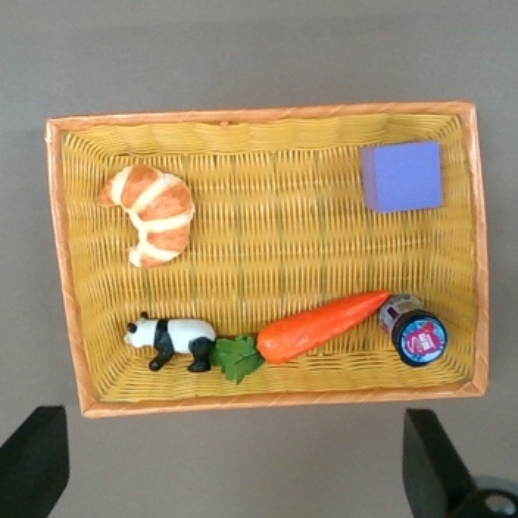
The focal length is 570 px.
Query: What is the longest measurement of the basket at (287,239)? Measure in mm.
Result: 396 millimetres.
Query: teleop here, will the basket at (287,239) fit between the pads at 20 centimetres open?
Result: No
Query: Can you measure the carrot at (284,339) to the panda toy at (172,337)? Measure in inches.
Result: Straight line: 4.4 inches.
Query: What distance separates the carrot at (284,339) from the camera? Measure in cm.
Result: I'd say 56.5 centimetres.
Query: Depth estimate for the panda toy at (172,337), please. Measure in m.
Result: Its depth is about 0.567 metres.
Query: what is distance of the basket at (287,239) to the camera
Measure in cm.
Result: 59.1 centimetres, roughly.
